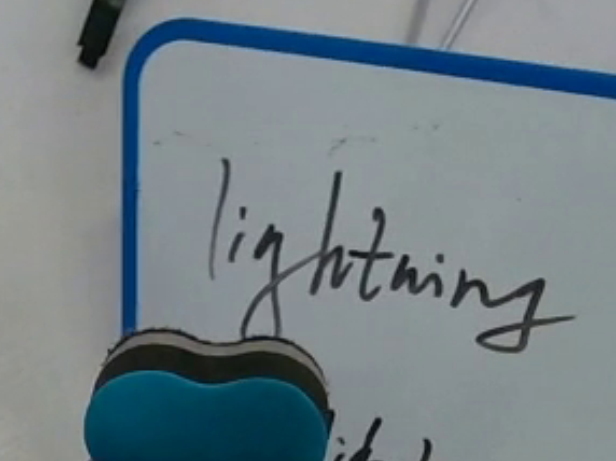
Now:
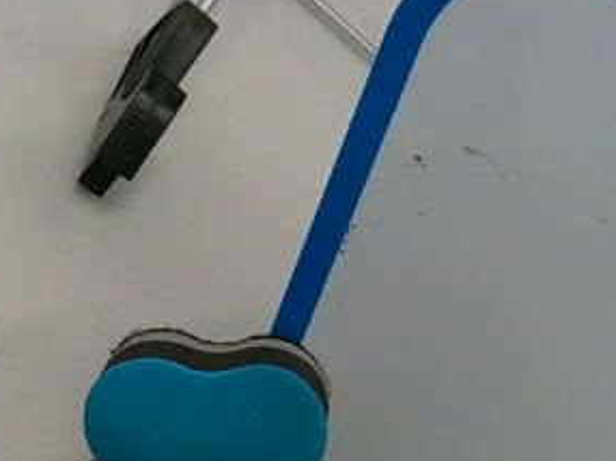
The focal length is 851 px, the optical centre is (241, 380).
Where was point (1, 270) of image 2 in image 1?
[32, 134]
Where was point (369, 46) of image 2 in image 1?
out of view
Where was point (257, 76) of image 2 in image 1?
out of view
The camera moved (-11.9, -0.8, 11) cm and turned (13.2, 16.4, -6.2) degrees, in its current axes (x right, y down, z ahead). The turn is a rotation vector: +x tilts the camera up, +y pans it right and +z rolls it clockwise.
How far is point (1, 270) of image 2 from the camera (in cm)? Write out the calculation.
Match in image 1: (32, 134)
Lens distortion: small
Corrected for the turn = (32, 134) rotated by (-13.2, -16.4, 6.2) degrees = (-217, 285)
Disparity in x = -217 - 1 = -218 px
Pixels from centre = -217 - 241 = -458 px
Depth = (focal length * move right - pixels from centre * move ahead) / disparity = (851 * (-11.9) - (-458) * 11) / (-218) = (-10126.9 - (-5038)) / (-218) = -5088.9 / (-218) = 23.3 cm
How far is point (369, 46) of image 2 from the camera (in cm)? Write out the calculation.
Match in image 1: out of view, so can't triangulate
Estimated depth ≈ 37.9 cm
